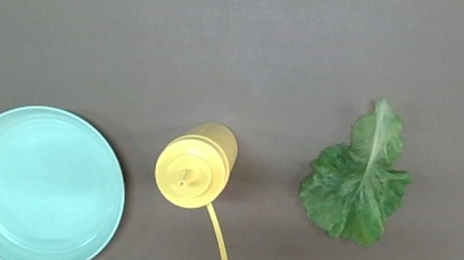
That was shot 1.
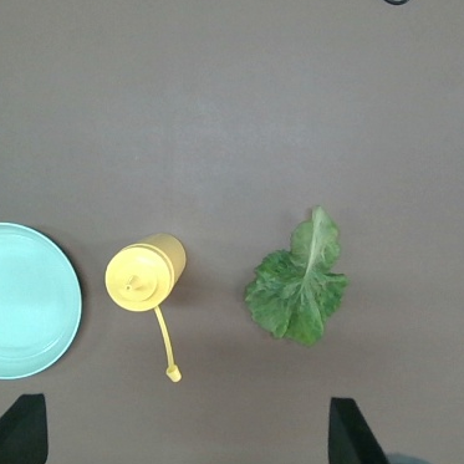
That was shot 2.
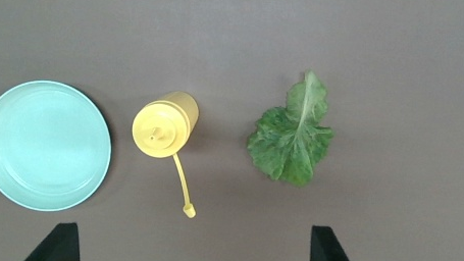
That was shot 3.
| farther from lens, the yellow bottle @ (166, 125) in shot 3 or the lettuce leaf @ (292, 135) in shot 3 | the lettuce leaf |
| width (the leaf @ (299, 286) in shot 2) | 13.8cm |
